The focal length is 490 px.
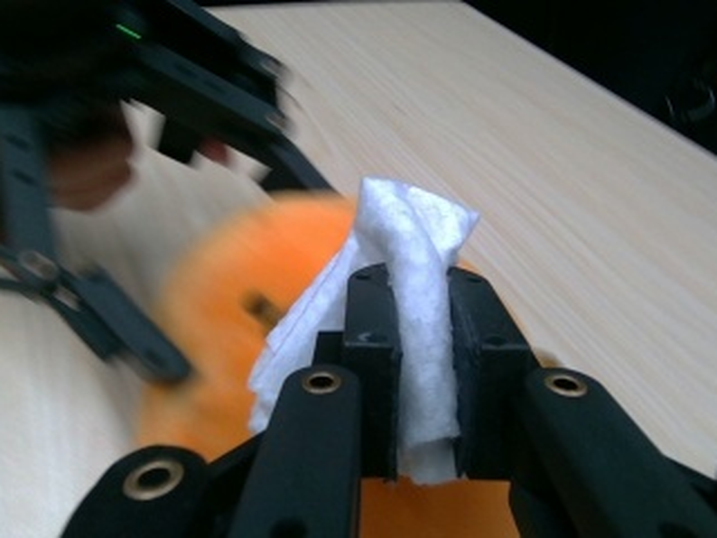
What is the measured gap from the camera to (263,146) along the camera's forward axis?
0.563 ft

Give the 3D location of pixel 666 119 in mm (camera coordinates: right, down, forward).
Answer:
(958, -463, 1490)

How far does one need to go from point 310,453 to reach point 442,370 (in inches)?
1.35

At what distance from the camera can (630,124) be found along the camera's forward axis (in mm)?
465

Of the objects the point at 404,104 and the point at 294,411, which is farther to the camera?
the point at 404,104

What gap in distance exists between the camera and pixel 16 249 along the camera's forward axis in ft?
0.401

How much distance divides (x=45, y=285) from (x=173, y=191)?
0.184m

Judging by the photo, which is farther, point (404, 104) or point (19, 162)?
point (404, 104)

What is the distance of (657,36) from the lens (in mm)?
1317

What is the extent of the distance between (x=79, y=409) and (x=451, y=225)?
175 millimetres

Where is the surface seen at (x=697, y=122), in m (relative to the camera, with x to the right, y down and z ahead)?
(1.053, -0.455, 1.485)

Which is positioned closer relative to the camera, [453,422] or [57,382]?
[453,422]

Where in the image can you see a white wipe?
(408,326)

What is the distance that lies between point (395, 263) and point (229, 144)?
106 mm

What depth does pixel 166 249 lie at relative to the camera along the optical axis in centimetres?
26.5

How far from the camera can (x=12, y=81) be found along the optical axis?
132 mm

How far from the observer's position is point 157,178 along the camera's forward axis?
0.304 meters

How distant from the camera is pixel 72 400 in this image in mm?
201
